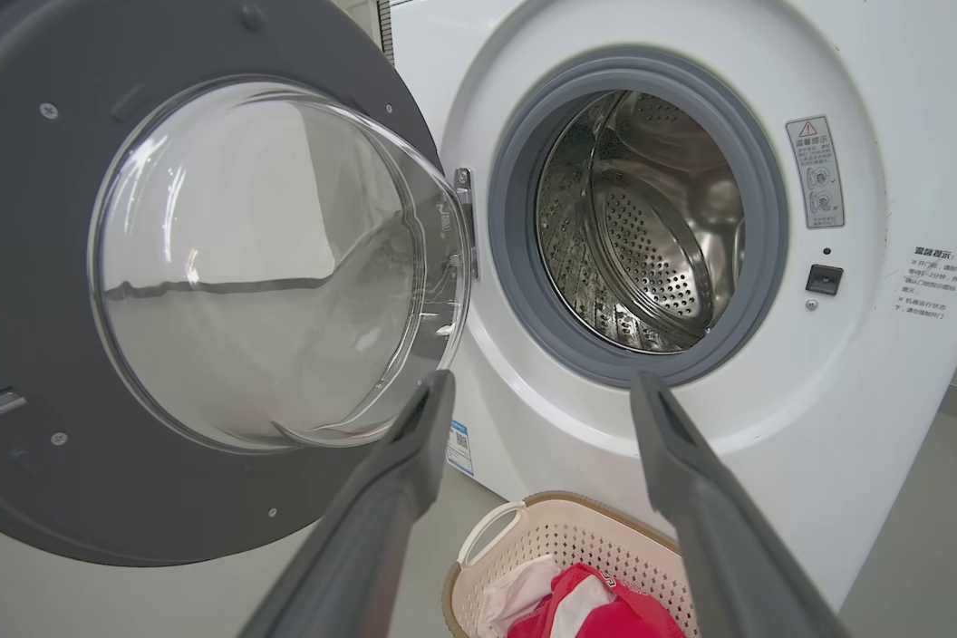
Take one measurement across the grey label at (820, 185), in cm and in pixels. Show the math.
Real span ≈ 8.1 cm
Endpoints: (806, 119), (829, 227)
Span in the image = √((829 − 806)² + (227 − 119)²) = 110 px
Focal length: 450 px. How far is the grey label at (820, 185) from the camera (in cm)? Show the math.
Depth = focal length × real span / span in the image = 450 × 8.1 / 110 = 33.1 cm
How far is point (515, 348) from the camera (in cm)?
59.8
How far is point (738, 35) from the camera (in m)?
0.32
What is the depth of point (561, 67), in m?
0.43
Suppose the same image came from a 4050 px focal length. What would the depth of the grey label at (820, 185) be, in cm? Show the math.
Depth = focal length × real span / span in the image = 4050 × 8.1 / 110 = 298.2 cm
